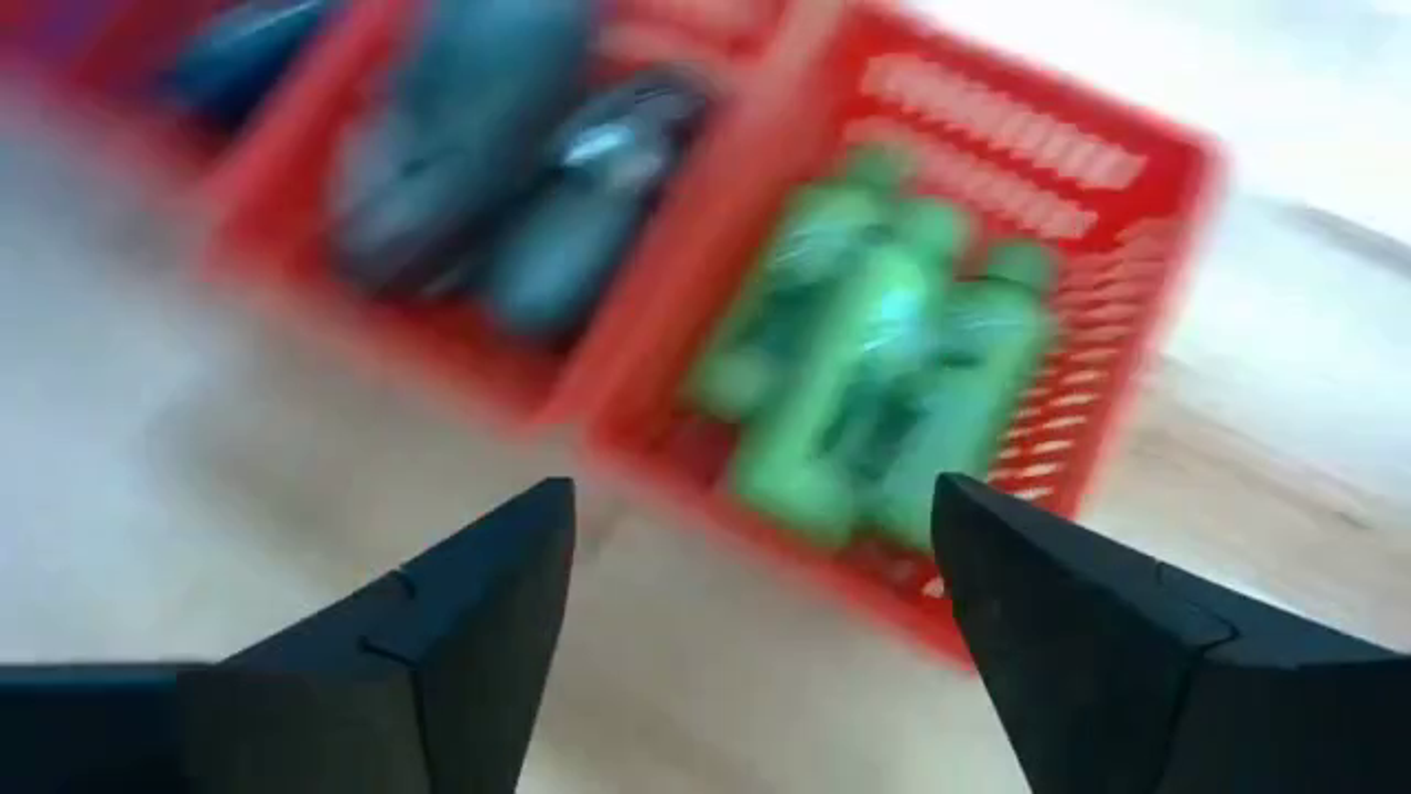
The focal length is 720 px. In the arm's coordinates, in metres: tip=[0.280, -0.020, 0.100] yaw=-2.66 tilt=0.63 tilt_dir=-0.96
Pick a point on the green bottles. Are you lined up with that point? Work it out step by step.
Green bottles: pixel (871, 365)
Spot straight below the gripper: (770, 542)
Offset right in the picture ≈ 0.029 m
Offset up in the picture ≈ 0.048 m
Picture right, in the arm's axes = (cos(yaw), sin(yaw)) = (cos(-2.66), sin(-2.66)) = (-0.886, -0.463)
Picture up, in the arm's axes = (-sin(yaw), cos(yaw)) = (0.463, -0.886)
Move = offset right × picture right + offset up × picture up = 0.029 × (-0.886, -0.463) + 0.048 × (0.463, -0.886) = (-0.003, -0.056) m
Goal = tip + move = (0.280, -0.020) + (-0.003, -0.056) = (0.277, -0.076) m
Length of the move = √((-0.003)² + (-0.056)²) = 0.056 m
Lined up (within 0.02 m)? 0.056 ≥ 0.02, so no
